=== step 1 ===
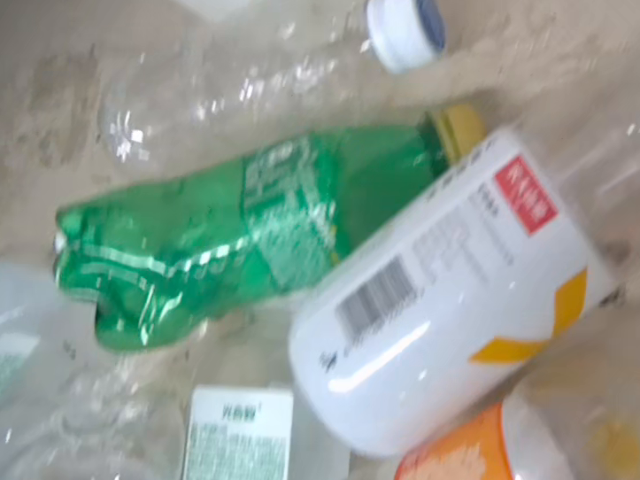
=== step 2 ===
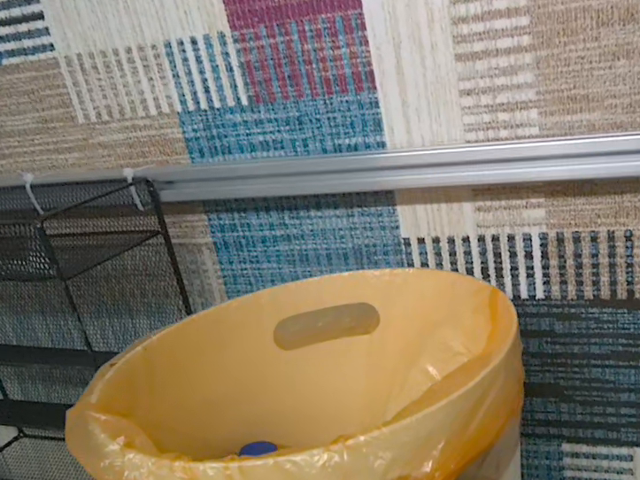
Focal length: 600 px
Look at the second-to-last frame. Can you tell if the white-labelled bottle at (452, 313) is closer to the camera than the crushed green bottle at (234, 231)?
Yes

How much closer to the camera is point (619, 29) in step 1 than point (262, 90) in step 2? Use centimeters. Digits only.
36.7

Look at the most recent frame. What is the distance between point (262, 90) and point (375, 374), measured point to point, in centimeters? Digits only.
26.5

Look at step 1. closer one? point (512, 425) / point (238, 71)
point (512, 425)

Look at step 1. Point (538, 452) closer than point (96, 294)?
Yes

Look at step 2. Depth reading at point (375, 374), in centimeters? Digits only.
53.0

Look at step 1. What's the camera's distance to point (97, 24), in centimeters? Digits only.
45.8

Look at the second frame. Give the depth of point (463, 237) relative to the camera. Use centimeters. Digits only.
54.1

